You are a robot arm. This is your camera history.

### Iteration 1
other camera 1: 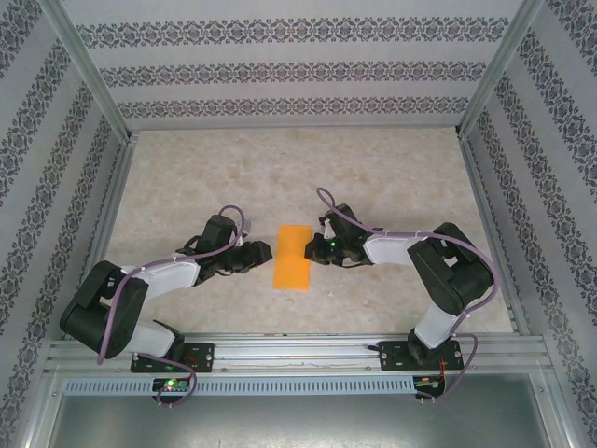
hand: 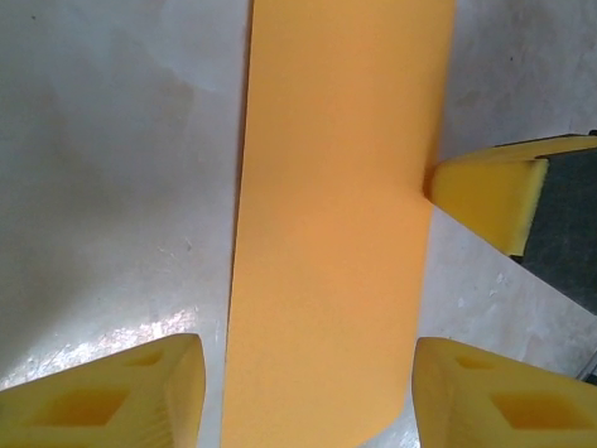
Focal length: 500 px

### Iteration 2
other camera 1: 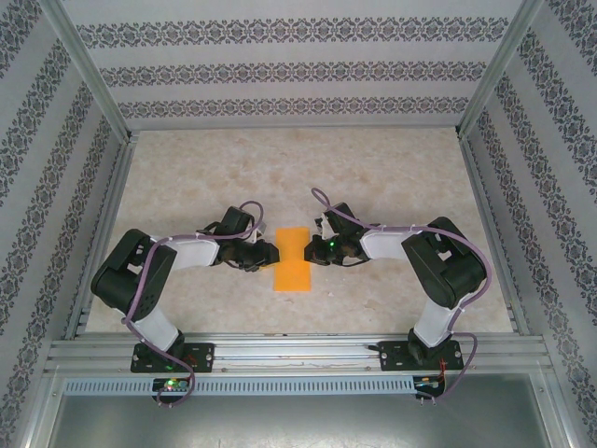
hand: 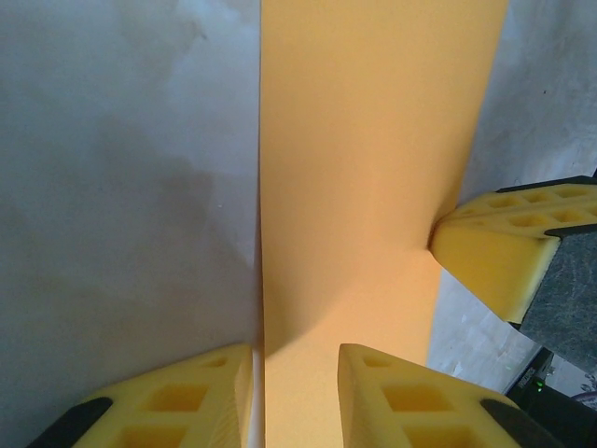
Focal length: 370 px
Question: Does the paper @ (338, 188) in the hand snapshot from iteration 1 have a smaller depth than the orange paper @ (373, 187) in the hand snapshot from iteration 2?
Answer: nope

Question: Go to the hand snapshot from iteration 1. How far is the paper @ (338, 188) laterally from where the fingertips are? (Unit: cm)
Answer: right 1.0 centimetres

